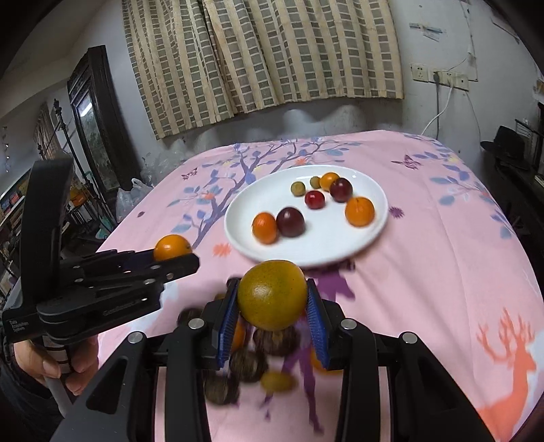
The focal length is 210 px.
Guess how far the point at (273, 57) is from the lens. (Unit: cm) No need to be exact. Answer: Its depth is about 73 centimetres.
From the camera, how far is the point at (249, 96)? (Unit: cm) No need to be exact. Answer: 79 centimetres, roughly.
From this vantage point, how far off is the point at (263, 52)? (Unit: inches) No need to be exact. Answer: About 27 inches from the camera.
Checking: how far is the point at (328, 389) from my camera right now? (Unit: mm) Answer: Somewhere near 147 millimetres.
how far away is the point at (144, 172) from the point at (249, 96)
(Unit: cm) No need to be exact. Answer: Just about 105 centimetres.
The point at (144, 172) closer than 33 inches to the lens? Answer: Nope.
